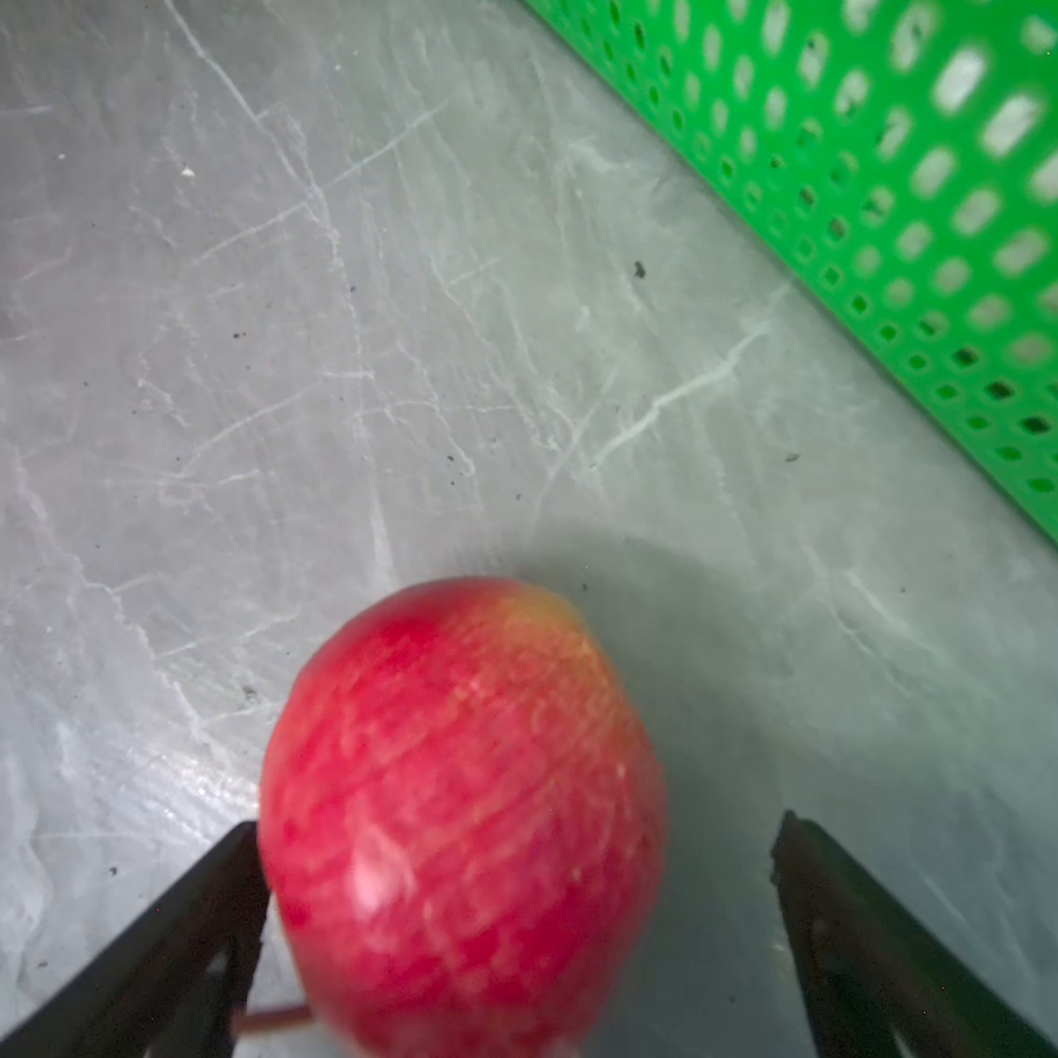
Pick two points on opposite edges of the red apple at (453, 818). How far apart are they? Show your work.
Real size ≈ 5.2 cm
Edges: (259, 818), (666, 818)
Size in the image = 666 - 259 = 407 px
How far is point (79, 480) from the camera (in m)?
0.141
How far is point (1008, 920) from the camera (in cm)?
11.2
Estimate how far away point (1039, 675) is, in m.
0.119
